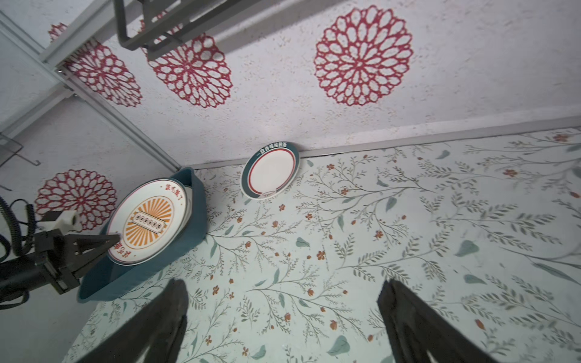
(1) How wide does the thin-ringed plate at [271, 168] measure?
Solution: 18.0 cm.
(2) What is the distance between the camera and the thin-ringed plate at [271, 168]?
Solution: 55.6 cm.
